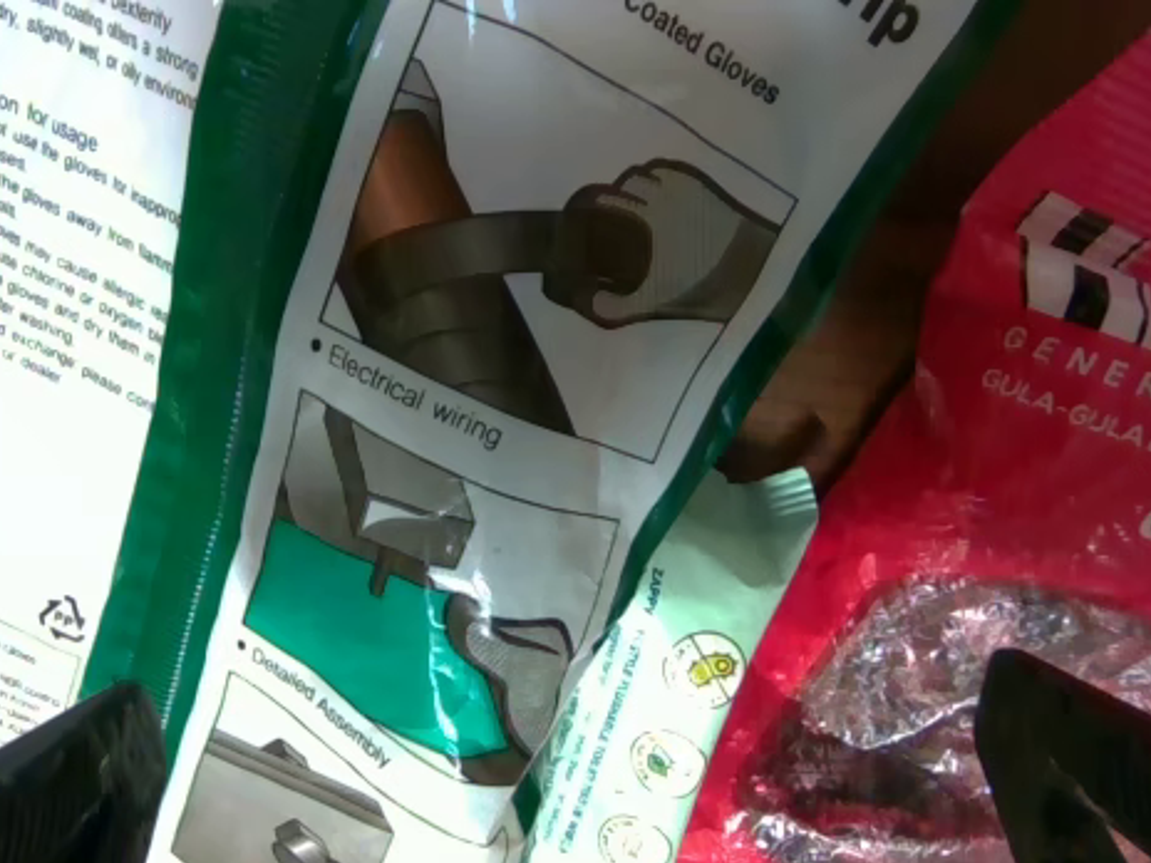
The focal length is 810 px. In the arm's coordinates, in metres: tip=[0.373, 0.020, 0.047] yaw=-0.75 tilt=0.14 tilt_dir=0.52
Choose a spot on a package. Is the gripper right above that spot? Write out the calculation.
Package: pixel (1090, 504)
Where the gripper would land: (545, 674)
Error right in the picture ~ 0.076 m
Error up in the picture ~ 0.021 m
Picture right, in the arm's axes = (cos(yaw), sin(yaw)) = (cos(-0.75), sin(-0.75)) = (0.732, -0.682)
Picture up, in the arm's axes = (-sin(yaw), cos(yaw)) = (0.682, 0.732)
Move = error right * picture right + error up * picture up = 0.076 * (0.732, -0.682) + 0.021 * (0.682, 0.732) = (0.070, -0.036) m
Goal = tip + move = (0.373, 0.020) + (0.070, -0.036) = (0.443, -0.016) m
Distance to move = sqrt(0.070**2 + (-0.036)**2) = 0.079 m
Lined up (within 0.02 m)? 0.079 >= 0.02, so no
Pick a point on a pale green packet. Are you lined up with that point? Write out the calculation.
Pale green packet: pixel (643, 715)
Where the gripper would land: (545, 674)
Error right in the picture ~ 0.016 m
Error up in the picture ~ -0.018 m
Picture right, in the arm's axes = (cos(yaw), sin(yaw)) = (cos(-0.75), sin(-0.75)) = (0.732, -0.682)
Picture up, in the arm's axes = (-sin(yaw), cos(yaw)) = (0.682, 0.732)
Move = error right * picture right + error up * picture up = 0.016 * (0.732, -0.682) + (-0.018) * (0.682, 0.732) = (-0.001, -0.024) m
Goal = tip + move = (0.373, 0.020) + (-0.001, -0.024) = (0.372, -0.004) m
Distance to move = sqrt((-0.001)**2 + (-0.024)**2) = 0.024 m
Lined up (within 0.02 m)? 0.024 >= 0.02, so no
